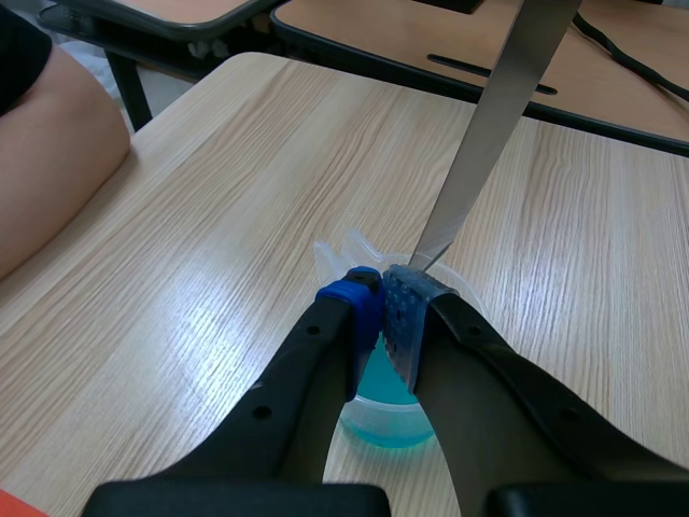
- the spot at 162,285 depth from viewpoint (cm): 33
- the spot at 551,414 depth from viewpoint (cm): 6
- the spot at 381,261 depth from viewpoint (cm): 25
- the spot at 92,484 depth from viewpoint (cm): 24
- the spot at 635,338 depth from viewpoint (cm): 32
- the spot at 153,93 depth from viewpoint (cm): 139
